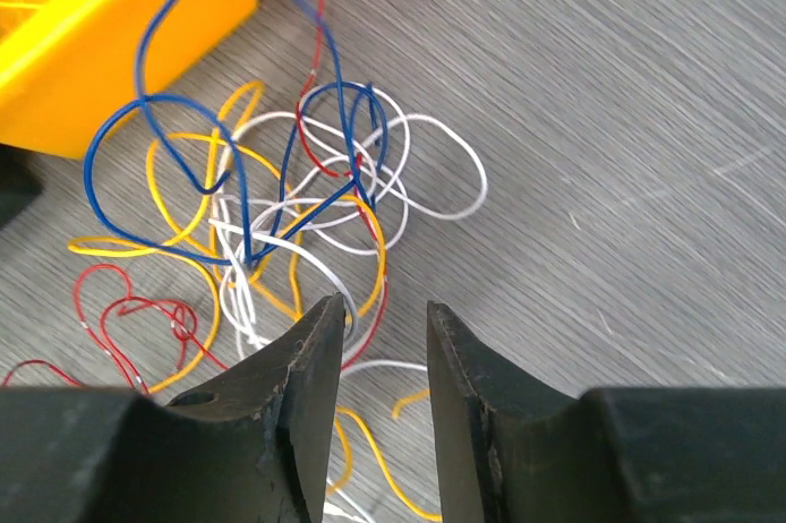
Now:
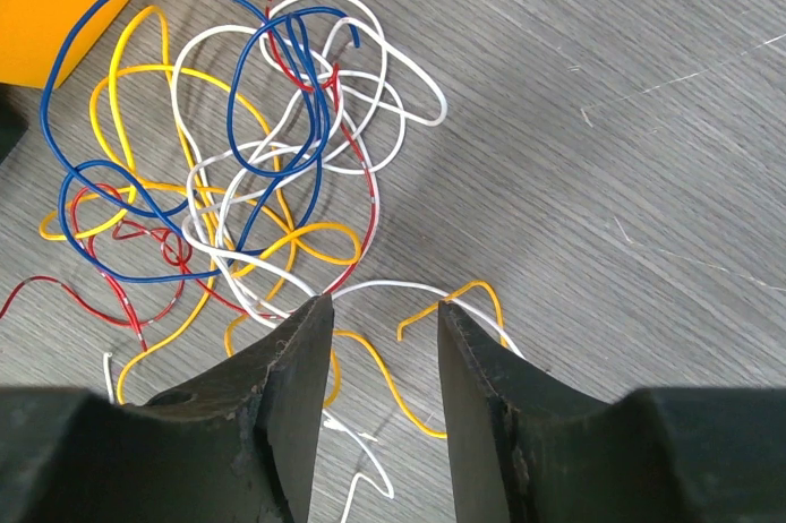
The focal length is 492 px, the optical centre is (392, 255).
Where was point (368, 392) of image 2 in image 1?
[363, 472]
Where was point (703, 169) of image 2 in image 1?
[671, 272]
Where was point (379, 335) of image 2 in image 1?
[378, 414]
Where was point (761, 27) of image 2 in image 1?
[711, 159]
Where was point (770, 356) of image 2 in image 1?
hidden
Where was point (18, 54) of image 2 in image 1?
[62, 128]
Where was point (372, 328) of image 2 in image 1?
[371, 407]
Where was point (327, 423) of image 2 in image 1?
[325, 509]
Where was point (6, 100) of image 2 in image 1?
[25, 165]
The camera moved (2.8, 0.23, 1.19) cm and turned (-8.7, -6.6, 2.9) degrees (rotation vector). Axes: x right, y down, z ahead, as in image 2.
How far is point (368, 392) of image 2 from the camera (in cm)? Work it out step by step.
Same point in image 1: (363, 472)
Lens distortion: small
Corrected for the turn = (363, 472) rotated by (8.7, 6.6, -2.9) degrees = (428, 388)
Shift in x = 428 − 368 = 60 px
Pixels from centre = 428 − 392 = 36 px
Depth = (focal length × move right − pixels from centre × move ahead) / shift = (492 × 2.8 − 36 × 1.19) / 60 = (1377.6 − 42.84) / 60 = 1334.76 / 60 = 22.2 cm
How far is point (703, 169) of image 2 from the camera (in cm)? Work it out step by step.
Same point in image 1: (671, 272)
Lens distortion: small
Corrected for the turn = (671, 272) rotated by (8.7, 6.6, -2.9) degrees = (753, 178)
Shift in x = 753 − 703 = 50 px
Pixels from centre = 753 − 392 = 361 px
Depth = (focal length × move right − pixels from centre × move ahead) / shift = (492 × 2.8 − 361 × 1.19) / 50 = (1377.6 − 429.59) / 50 = 948.01 / 50 = 19.0 cm
